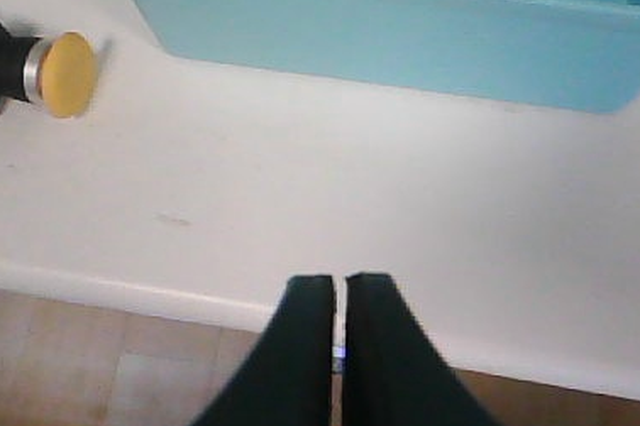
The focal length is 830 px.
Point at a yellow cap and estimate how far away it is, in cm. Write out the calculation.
Pixel: (68, 65)
Opposite edges: (67, 32), (67, 115)
Size in pixels = 115 - 32 = 83 px
Physical size ≈ 3.6 cm
Depth = focal length × physical size / size in pixels = 830 × 3.6 / 83 = 36.0 cm
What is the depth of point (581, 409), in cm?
110.4
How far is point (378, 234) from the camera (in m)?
0.36
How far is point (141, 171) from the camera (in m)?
0.37
